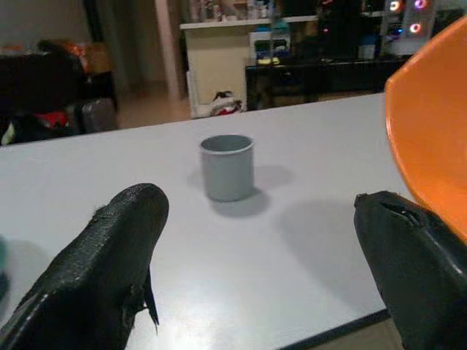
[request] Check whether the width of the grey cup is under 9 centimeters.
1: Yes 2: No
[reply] 1
